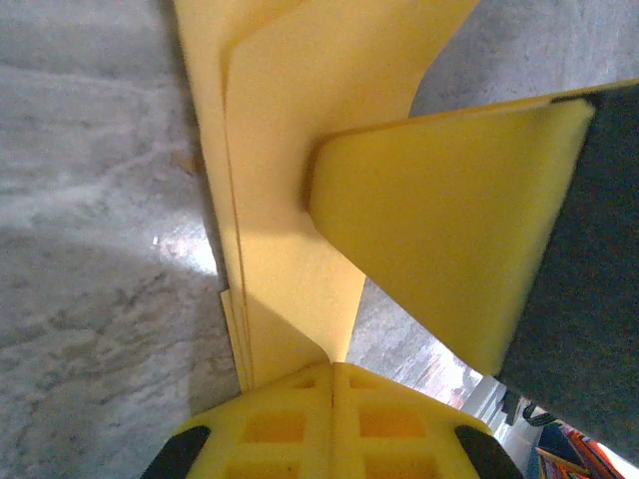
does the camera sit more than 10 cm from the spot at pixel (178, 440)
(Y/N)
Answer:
N
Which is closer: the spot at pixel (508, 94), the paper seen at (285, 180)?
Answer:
the paper seen at (285, 180)
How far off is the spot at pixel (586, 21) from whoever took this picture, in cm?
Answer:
17 cm
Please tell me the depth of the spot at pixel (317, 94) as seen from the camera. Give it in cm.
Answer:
6 cm
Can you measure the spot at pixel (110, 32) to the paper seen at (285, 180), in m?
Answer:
0.03 m
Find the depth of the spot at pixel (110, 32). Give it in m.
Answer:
0.04 m
